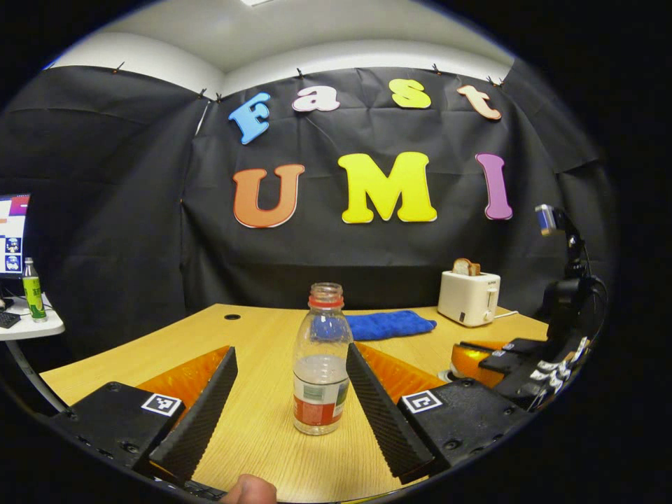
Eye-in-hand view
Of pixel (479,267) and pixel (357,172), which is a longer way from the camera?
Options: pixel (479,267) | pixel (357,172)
pixel (357,172)
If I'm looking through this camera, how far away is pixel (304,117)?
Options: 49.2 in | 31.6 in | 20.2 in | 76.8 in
31.6 in
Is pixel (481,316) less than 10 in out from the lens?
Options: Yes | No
No
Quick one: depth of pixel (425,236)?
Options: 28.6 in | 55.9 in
28.6 in
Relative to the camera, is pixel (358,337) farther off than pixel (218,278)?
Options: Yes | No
No
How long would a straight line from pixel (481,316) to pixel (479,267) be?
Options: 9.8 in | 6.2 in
6.2 in
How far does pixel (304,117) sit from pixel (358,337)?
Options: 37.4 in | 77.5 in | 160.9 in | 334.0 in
37.4 in
